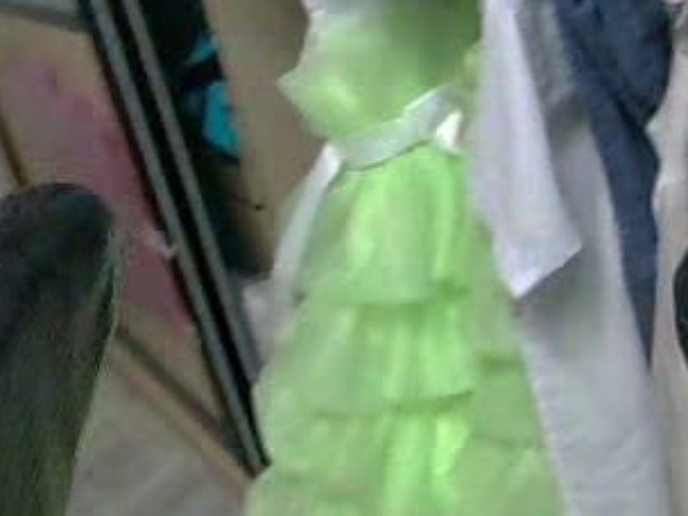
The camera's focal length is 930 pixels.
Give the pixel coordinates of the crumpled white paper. Not visible
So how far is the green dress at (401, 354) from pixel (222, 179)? 34 cm
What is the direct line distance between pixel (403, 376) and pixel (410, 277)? 9 cm
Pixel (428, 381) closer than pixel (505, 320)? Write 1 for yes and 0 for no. 0
